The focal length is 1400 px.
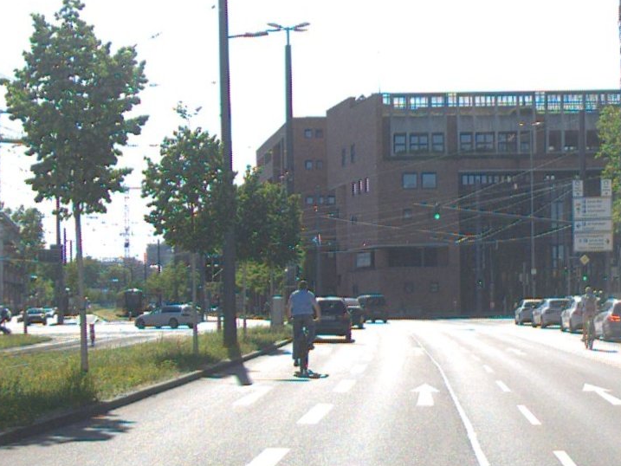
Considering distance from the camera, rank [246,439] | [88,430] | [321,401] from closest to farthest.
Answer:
[246,439] < [88,430] < [321,401]

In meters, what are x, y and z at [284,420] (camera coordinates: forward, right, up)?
(17.68, -0.33, -2.25)

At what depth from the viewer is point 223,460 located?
1344cm

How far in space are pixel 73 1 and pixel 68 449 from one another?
38.3ft

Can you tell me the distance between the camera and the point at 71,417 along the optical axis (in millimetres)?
17464

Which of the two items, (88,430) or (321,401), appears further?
(321,401)

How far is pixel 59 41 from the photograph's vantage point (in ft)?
78.9

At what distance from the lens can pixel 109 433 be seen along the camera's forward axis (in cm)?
1610

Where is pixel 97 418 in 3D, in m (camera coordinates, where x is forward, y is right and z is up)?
(18.03, -2.68, -2.25)

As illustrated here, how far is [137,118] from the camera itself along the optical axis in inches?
969

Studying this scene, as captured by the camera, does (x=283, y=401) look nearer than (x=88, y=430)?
No

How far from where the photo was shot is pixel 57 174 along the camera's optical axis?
23.7 meters

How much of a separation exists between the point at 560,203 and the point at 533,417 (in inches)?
2421

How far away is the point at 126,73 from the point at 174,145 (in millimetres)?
12082

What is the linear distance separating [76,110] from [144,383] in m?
4.44

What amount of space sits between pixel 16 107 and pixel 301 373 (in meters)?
7.50

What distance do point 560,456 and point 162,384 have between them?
34.9 feet

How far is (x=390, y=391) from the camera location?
22564 mm

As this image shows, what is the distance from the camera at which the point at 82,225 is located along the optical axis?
79.8ft

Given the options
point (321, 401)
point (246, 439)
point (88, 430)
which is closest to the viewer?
point (246, 439)

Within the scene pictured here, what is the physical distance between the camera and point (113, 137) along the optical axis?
79.6ft

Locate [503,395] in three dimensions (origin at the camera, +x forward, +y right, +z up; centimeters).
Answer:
(2142, 298, -240)
